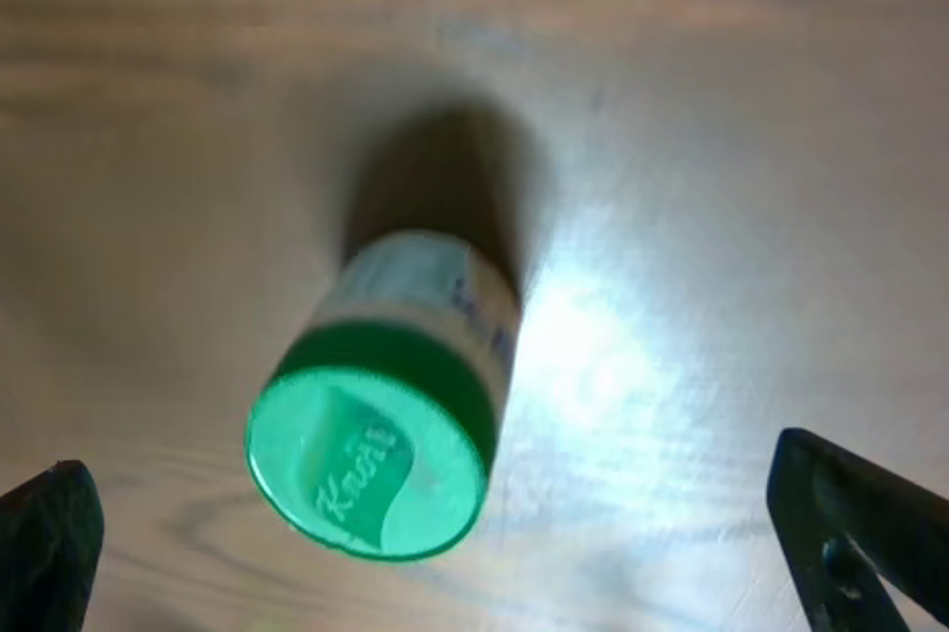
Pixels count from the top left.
(1) distance gripper fingertips→the jar at (381, 432)?
Solution: 6.6 cm
